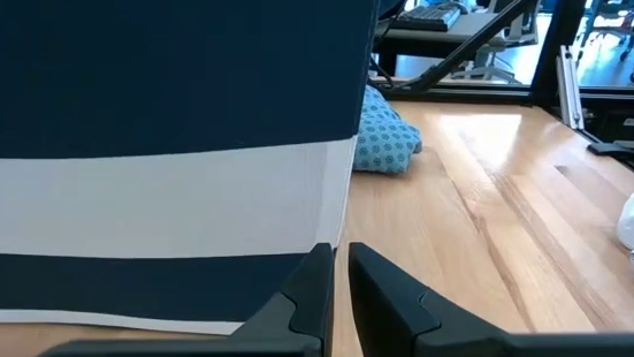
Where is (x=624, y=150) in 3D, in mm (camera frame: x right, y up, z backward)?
(426, 39, -531)

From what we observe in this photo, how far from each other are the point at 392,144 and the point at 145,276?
0.328 m

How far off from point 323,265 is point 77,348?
59 millimetres

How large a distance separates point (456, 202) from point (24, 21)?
0.393 meters

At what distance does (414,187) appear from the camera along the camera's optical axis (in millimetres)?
440

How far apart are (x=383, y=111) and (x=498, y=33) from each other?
1.238 feet

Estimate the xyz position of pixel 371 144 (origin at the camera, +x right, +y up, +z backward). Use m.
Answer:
(0.064, 0.040, -0.452)

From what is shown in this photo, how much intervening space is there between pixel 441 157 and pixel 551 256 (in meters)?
0.204

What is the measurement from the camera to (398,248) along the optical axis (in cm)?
34.1

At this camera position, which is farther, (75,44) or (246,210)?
(246,210)

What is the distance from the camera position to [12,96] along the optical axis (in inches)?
5.49

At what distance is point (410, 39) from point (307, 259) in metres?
1.064

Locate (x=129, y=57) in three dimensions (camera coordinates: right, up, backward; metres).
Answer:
(-0.067, 0.043, -0.131)

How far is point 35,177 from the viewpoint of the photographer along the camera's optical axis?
0.164 m

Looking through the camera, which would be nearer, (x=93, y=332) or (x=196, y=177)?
(x=196, y=177)

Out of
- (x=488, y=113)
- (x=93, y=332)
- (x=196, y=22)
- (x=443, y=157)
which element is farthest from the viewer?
(x=488, y=113)

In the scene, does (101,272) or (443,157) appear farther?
(443,157)

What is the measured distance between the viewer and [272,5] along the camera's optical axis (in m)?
0.125

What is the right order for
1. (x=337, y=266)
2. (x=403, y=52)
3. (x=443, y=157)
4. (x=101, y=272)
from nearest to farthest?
(x=101, y=272) → (x=337, y=266) → (x=443, y=157) → (x=403, y=52)

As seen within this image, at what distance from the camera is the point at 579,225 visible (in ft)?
1.244

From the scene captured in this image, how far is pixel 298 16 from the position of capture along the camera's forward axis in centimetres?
12.7

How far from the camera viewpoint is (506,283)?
0.305m

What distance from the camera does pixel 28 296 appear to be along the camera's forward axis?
0.226 metres
